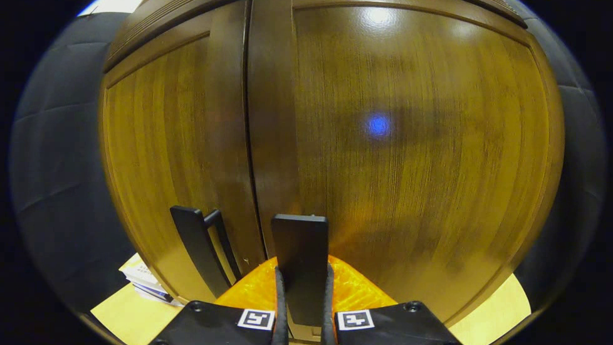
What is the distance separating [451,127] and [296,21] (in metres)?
0.122

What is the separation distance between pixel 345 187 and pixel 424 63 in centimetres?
10.1

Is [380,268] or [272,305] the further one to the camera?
[380,268]

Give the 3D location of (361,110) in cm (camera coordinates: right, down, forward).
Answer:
(3.1, -4.0, 10.5)

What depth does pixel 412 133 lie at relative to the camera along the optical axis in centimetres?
10.3

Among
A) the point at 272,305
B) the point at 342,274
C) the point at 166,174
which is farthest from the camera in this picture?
the point at 166,174

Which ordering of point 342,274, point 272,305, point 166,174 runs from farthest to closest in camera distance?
point 166,174, point 342,274, point 272,305

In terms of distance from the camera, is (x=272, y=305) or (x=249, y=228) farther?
(x=249, y=228)

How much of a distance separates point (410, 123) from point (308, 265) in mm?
108

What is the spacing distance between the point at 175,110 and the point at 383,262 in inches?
8.52

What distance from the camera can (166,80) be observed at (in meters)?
0.127

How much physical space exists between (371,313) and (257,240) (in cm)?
10.6

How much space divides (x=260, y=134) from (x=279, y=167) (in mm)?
26

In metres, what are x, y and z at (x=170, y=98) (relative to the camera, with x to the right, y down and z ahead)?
(-0.115, -0.071, 0.131)

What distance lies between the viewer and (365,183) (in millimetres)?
117

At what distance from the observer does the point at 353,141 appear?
111 millimetres

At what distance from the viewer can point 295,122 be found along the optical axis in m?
0.113

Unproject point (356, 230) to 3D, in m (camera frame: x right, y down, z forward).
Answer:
(0.034, 0.045, 0.129)

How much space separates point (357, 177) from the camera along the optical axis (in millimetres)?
117

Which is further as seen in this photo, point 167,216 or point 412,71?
point 167,216

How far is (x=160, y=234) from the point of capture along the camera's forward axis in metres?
0.189

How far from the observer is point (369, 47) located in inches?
3.62

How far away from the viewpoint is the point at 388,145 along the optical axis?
108 mm
